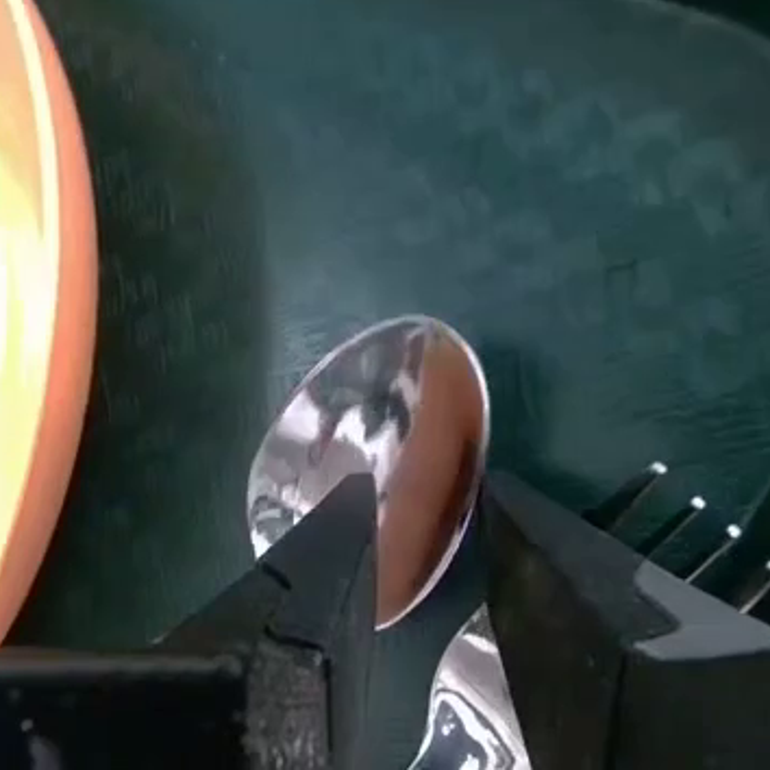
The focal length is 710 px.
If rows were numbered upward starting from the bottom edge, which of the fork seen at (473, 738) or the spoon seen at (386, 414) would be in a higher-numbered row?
The spoon
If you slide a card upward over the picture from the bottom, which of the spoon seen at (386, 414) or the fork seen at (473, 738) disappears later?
The spoon
